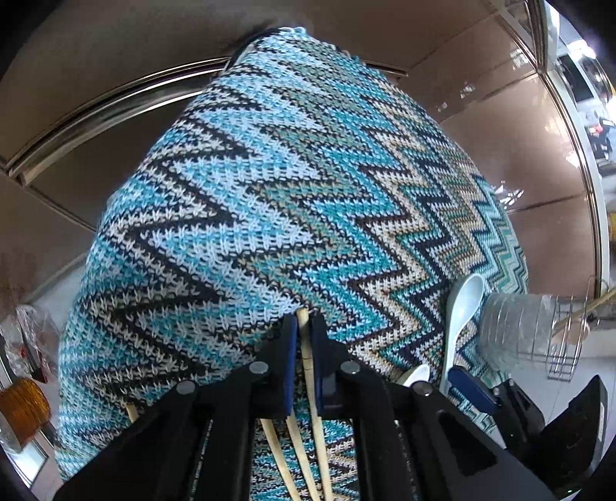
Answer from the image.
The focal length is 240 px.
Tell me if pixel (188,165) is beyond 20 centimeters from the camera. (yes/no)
no
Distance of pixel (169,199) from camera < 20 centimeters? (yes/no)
yes
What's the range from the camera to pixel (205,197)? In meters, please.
roughly 0.108 meters
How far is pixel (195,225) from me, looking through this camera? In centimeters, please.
roughly 10.5 centimeters
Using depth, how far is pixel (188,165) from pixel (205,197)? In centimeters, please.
roughly 2.1 centimeters
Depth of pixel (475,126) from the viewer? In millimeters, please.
roughly 631 millimeters
